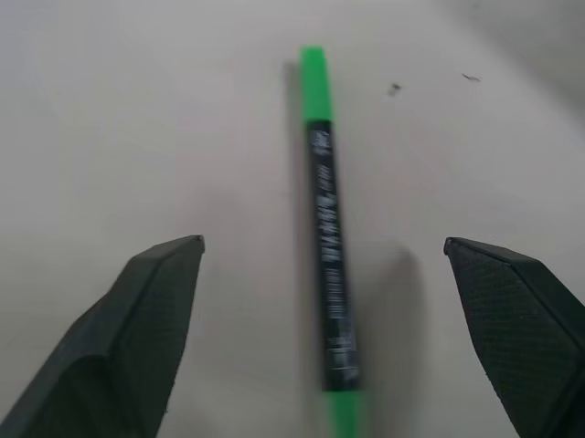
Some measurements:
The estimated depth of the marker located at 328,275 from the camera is 0.113 metres.
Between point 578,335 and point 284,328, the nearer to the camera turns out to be point 578,335.
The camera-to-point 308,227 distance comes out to 0.125 metres.
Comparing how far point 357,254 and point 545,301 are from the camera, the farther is point 357,254.
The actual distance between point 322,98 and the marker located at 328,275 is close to 0.064 metres.
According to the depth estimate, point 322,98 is 0.130 metres from the camera.
